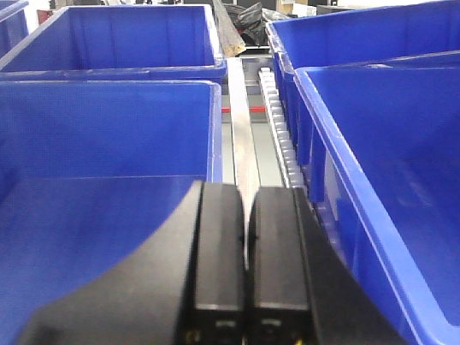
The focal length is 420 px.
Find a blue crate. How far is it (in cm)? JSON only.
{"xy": [120, 41], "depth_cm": 105.7}
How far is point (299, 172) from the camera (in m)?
0.712
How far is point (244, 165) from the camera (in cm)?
68.4
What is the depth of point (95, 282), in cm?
7.6
